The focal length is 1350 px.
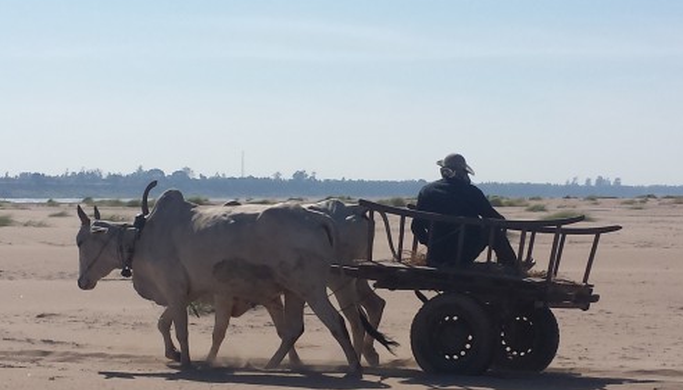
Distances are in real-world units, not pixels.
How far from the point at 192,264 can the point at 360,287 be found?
198cm

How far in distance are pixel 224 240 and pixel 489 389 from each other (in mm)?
3441

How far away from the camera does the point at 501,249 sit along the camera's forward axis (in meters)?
13.5

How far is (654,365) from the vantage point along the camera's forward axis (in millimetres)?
14478

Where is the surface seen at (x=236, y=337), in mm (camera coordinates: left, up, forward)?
(1353, -1846, 17321)

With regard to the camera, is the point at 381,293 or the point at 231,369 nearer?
the point at 231,369

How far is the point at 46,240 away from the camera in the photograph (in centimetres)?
3425

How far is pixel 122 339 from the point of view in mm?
16812

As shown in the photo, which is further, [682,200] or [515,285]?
[682,200]

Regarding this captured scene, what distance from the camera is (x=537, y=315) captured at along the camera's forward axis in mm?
13875

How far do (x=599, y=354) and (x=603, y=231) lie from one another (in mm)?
2859

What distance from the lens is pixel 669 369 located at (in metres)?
13.9

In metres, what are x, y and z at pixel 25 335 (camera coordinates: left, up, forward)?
(3.96, -1.76, 16.73)

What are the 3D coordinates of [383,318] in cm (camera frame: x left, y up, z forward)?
(-60, -176, 1913)

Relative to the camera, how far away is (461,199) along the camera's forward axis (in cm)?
1376

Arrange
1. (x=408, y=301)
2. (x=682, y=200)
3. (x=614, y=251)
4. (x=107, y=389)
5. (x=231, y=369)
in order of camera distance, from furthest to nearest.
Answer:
1. (x=682, y=200)
2. (x=614, y=251)
3. (x=408, y=301)
4. (x=231, y=369)
5. (x=107, y=389)

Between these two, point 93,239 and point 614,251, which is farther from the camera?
point 614,251

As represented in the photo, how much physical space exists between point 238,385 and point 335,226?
8.26 feet

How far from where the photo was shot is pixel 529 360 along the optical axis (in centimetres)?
1389

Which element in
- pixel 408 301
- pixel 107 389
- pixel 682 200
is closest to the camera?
pixel 107 389

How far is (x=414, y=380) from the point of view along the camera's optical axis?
13019 mm

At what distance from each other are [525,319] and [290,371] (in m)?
2.50

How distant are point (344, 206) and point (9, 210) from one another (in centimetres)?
4949
